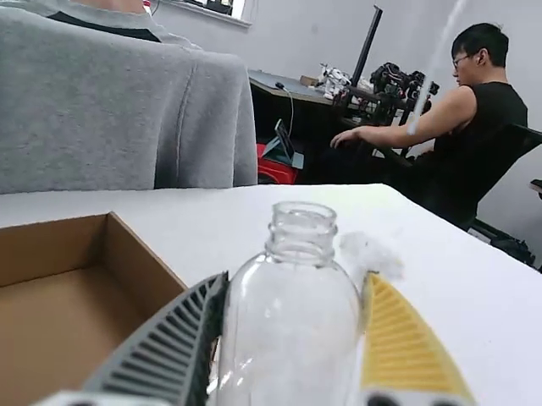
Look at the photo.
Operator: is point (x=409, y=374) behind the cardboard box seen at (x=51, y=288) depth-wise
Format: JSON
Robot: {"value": false}
